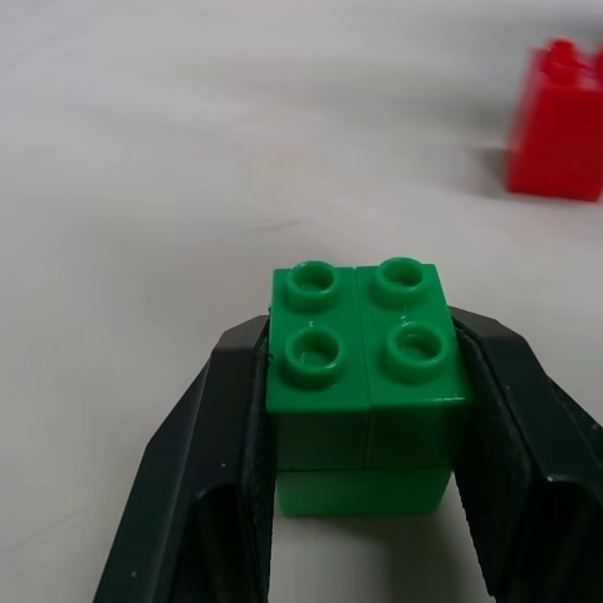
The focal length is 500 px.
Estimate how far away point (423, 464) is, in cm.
8.3
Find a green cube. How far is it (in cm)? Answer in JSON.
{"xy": [317, 395], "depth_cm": 7.3}
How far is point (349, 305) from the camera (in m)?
0.09
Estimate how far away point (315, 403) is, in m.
0.07
